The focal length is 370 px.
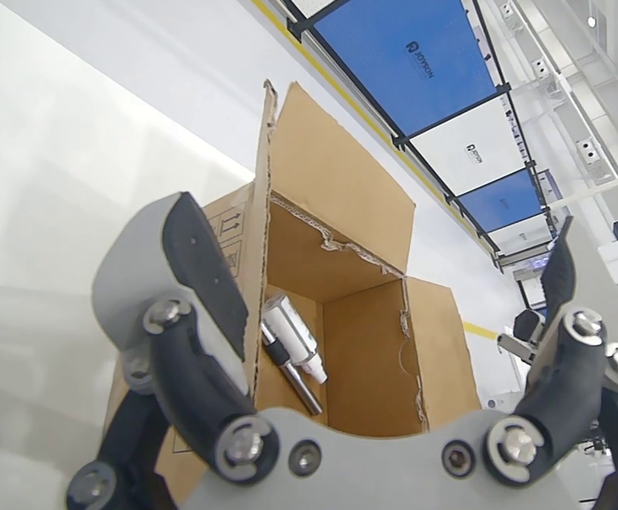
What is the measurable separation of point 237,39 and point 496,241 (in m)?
4.829

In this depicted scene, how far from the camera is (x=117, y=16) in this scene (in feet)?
4.087

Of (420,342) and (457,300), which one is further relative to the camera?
(457,300)

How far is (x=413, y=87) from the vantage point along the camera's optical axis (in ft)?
8.698

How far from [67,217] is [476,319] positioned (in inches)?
147.82

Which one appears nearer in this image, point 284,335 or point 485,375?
point 284,335

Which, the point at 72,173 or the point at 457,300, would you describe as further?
the point at 457,300

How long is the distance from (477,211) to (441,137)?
161.0 cm

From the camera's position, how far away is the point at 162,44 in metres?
1.375

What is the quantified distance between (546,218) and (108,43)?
5.419 meters

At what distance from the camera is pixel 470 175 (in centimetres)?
368.3

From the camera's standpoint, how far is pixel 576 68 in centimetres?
635.0

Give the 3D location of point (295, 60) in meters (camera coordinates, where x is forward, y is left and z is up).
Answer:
(2.172, 0.101, 1.201)

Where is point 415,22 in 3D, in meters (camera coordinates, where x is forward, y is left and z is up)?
(2.159, -0.679, 1.548)

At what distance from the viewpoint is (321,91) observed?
232.0 centimetres

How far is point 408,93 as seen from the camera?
8.885ft

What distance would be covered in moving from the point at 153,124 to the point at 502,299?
5.361 m

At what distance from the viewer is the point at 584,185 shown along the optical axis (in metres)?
5.871

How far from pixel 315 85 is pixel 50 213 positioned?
2.234 meters

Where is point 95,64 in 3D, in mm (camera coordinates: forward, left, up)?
(1135, 644, 569)

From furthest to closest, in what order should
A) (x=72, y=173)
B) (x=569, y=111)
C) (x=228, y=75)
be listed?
1. (x=569, y=111)
2. (x=228, y=75)
3. (x=72, y=173)

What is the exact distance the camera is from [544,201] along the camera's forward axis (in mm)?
4150

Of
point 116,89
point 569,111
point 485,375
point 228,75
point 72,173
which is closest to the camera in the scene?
point 72,173
